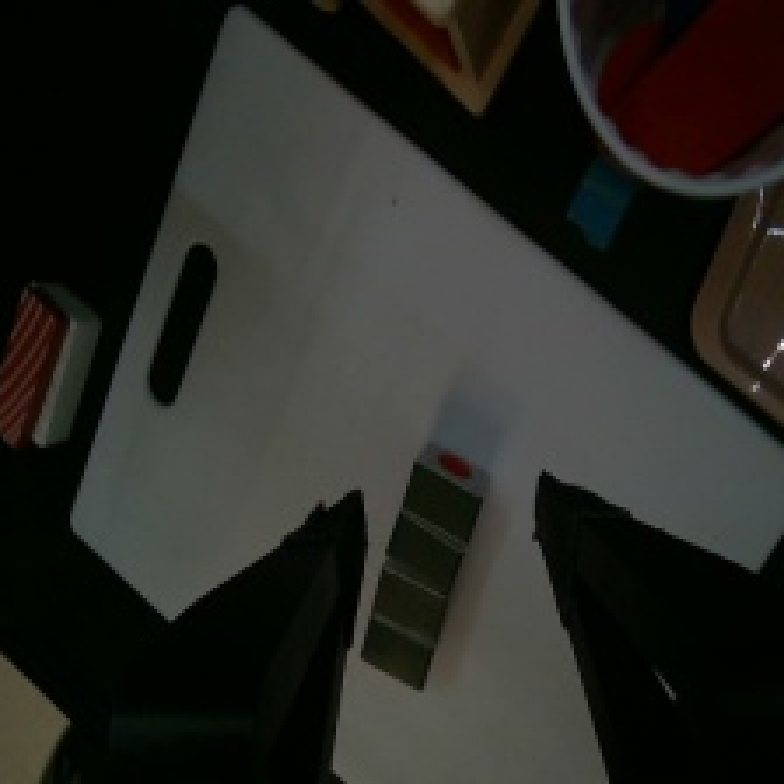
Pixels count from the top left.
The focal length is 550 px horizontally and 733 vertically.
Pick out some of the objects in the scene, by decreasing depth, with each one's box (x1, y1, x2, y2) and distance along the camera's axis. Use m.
- red object: [438, 452, 472, 480], 0.280 m
- blue tape piece: [567, 158, 640, 252], 0.261 m

